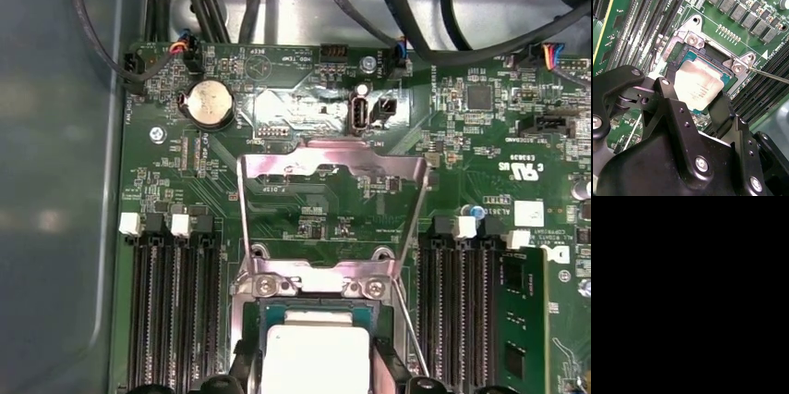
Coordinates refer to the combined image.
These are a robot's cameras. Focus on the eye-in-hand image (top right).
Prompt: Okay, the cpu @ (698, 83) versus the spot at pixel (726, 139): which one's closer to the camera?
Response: The spot at pixel (726, 139).

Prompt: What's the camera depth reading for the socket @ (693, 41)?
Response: 13.1 cm.

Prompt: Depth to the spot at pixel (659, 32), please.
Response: 12.9 cm.

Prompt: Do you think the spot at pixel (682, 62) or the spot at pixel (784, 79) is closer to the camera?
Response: The spot at pixel (784, 79).

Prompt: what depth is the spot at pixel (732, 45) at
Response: 13.6 cm.

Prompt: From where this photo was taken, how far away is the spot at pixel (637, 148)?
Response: 6.2 cm.

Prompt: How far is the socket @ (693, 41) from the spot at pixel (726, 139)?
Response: 7.9 cm.

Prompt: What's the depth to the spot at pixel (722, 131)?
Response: 12.3 cm.

